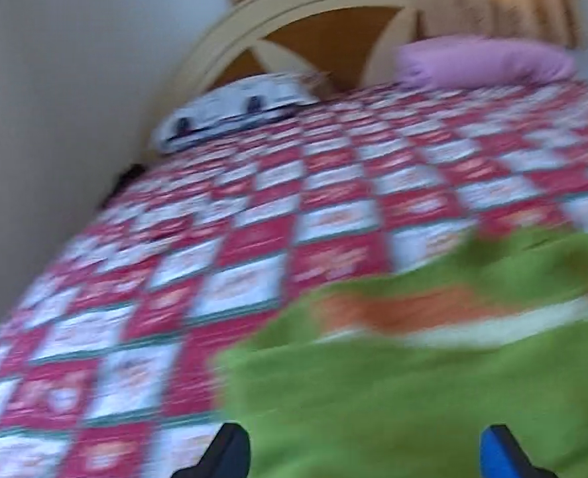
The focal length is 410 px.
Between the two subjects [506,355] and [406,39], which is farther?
[406,39]

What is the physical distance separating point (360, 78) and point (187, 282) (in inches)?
54.69

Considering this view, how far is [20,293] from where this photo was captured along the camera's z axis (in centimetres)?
136.5

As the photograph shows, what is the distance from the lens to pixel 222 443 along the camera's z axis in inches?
3.74

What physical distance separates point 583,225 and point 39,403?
0.562 meters

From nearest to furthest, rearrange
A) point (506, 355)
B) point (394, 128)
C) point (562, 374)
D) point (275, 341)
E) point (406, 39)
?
point (562, 374), point (506, 355), point (275, 341), point (394, 128), point (406, 39)

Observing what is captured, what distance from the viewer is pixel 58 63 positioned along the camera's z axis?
5.401 feet

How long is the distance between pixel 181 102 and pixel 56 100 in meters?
0.726

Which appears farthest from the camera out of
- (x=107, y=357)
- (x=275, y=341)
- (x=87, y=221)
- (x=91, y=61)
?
(x=87, y=221)

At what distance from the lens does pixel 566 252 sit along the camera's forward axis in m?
0.252

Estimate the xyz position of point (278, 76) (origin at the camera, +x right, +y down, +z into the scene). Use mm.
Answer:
(-68, -564, 1326)

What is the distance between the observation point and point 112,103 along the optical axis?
5.648 ft

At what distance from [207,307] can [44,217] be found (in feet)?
5.483

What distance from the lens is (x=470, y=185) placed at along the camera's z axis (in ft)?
1.490

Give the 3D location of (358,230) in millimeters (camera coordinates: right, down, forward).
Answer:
(65, -9, 409)

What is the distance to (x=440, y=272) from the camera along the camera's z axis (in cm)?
29.8

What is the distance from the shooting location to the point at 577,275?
23.9 cm

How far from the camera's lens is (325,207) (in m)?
0.490

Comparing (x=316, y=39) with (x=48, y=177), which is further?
(x=48, y=177)

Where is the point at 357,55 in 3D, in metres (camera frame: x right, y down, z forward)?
(0.226, -0.760, 1.526)

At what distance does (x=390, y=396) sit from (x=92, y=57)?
2.023m

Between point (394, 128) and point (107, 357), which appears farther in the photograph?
point (394, 128)

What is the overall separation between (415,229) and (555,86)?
1.027 meters
